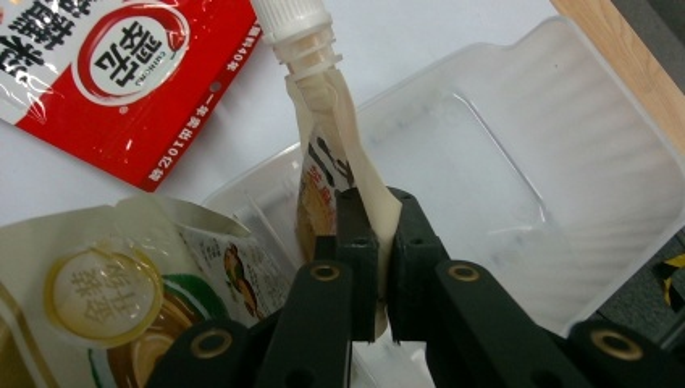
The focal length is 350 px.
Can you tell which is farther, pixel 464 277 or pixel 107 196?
pixel 107 196

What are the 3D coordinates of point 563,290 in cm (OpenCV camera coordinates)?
(12.6, 5.5, 19.9)

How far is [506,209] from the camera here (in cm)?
26.0

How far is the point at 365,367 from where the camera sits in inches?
8.39

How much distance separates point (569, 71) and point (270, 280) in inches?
7.98

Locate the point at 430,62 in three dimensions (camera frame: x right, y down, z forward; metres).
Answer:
(0.070, -0.103, 0.276)

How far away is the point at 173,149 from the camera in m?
0.207

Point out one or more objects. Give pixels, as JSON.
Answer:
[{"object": "spouted pouch", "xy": [340, 154]}]

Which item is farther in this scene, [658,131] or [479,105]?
[479,105]

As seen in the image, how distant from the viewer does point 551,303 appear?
0.641ft

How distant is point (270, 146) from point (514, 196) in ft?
0.600

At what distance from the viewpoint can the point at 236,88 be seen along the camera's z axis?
24.5 centimetres

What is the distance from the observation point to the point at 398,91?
0.265 m

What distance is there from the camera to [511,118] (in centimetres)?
25.5

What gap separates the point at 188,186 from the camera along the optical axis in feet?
0.741

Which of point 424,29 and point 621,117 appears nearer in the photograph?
point 621,117

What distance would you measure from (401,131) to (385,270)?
0.616 ft

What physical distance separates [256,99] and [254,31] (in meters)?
0.044
